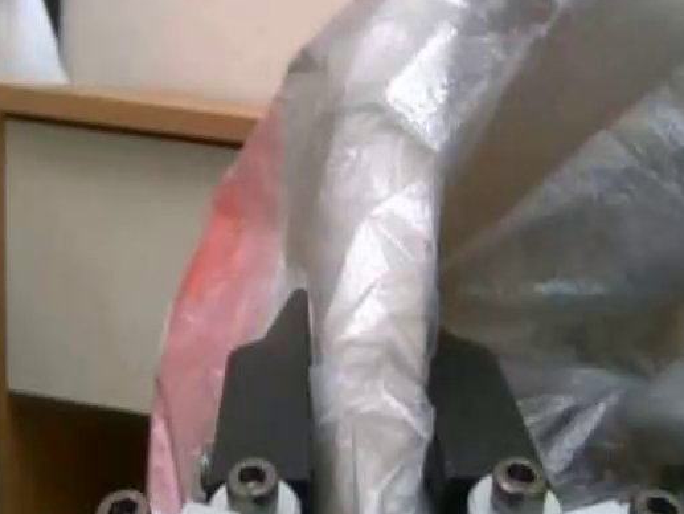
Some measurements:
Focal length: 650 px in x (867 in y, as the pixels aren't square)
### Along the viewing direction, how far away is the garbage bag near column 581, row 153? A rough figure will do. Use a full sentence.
Seen from the camera, the garbage bag near column 581, row 153 lies at a depth of 15 centimeters.

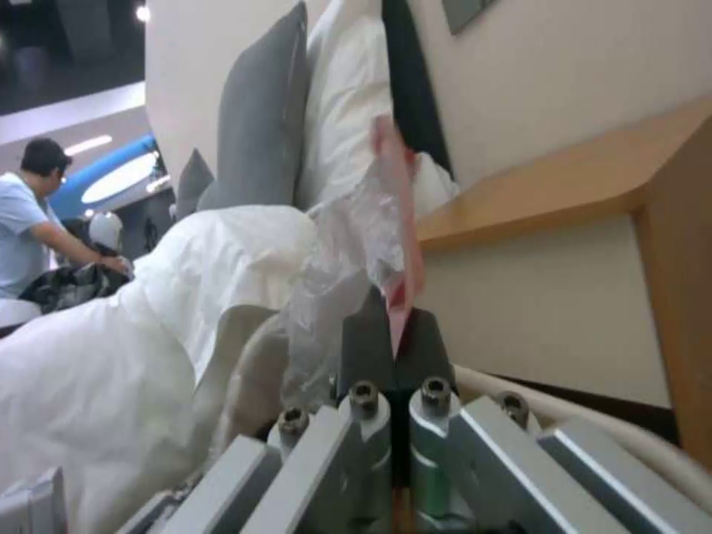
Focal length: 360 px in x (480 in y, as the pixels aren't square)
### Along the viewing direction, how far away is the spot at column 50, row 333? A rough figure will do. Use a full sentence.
Seen from the camera, the spot at column 50, row 333 lies at a depth of 45 centimeters.

